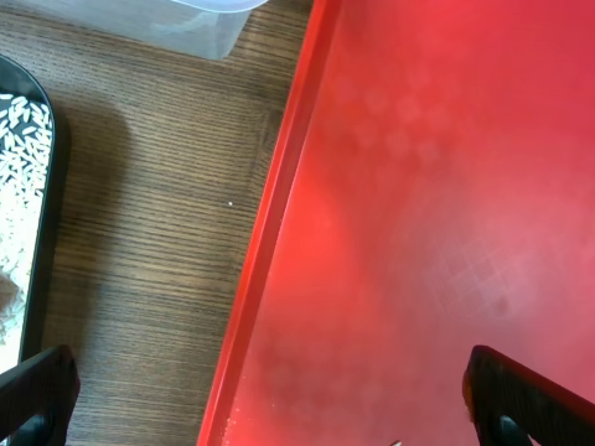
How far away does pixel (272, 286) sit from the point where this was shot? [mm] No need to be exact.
I'd say 204 mm.
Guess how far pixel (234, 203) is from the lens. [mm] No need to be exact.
I'd estimate 197 mm.
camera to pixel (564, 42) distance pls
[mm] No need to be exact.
It's 220 mm away.
